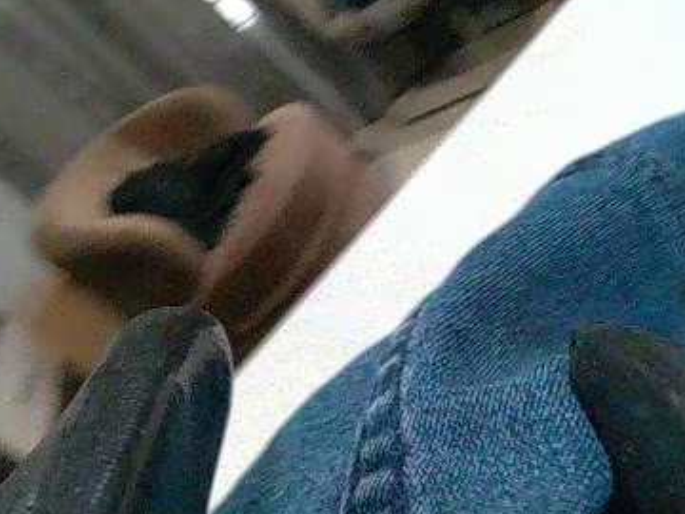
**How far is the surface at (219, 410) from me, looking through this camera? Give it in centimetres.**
9.5cm or so.

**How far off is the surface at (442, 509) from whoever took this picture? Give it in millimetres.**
About 91mm.

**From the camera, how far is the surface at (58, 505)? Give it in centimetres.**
Its depth is about 6.3cm.

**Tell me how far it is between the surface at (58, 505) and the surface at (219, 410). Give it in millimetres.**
Approximately 33mm.

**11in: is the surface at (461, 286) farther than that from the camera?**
no

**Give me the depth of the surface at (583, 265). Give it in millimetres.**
Estimated at 137mm.

